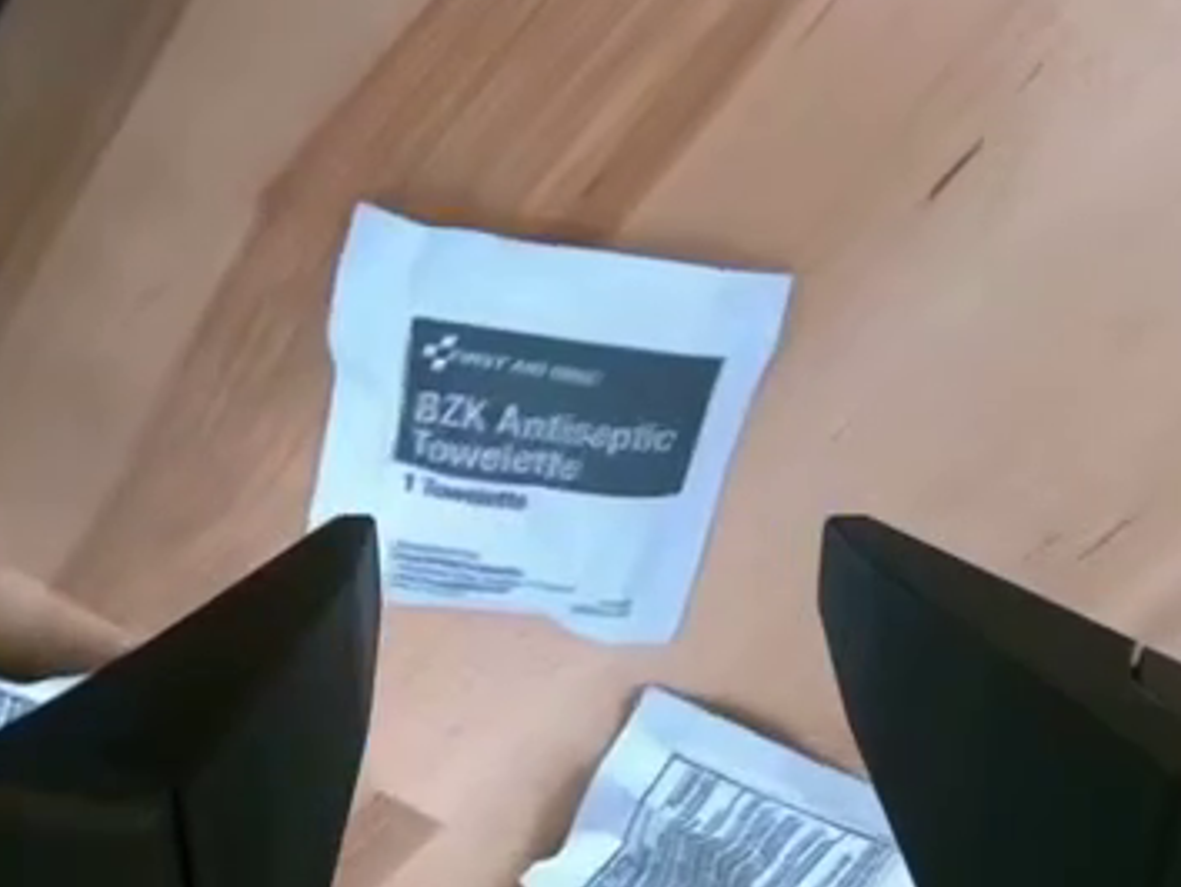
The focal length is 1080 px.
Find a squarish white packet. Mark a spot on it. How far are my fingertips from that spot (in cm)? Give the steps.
Where the fingertips would meet: pixel (613, 572), depth ≈ 11.0 cm
Squarish white packet: pixel (545, 361), depth ≈ 12.8 cm
Ahead = object depth − fingertip depth = 12.8 − 11.0 = 1.8 cm
Right of the fingertips ≈ -0.6 cm
Down from the fingertips ≈ -2.2 cm
Distance = √(ahead² + right² + down²) = √(1.8² + (-0.6)² + (-2.2)²) = 2.9 cm
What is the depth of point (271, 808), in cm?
7.3
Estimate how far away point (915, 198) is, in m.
0.119
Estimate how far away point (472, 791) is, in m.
0.163
